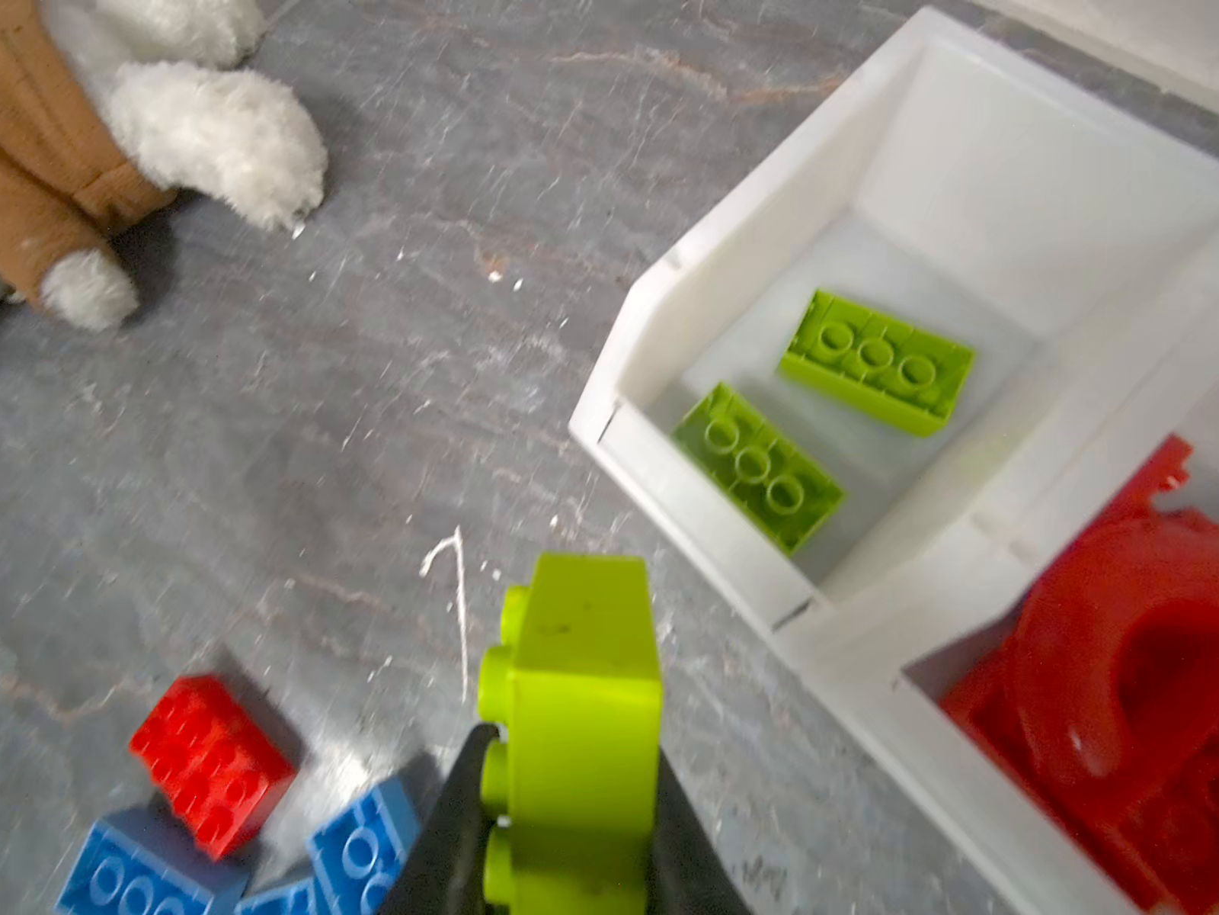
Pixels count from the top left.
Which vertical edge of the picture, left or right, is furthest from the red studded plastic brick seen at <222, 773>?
right
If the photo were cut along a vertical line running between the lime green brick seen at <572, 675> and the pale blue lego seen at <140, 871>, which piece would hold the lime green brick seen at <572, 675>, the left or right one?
right
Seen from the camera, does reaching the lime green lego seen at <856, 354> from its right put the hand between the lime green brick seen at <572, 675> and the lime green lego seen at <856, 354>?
no
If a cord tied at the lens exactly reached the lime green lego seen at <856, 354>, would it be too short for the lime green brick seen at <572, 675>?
no
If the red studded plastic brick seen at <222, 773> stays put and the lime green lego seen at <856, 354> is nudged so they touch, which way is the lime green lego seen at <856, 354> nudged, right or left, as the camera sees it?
left
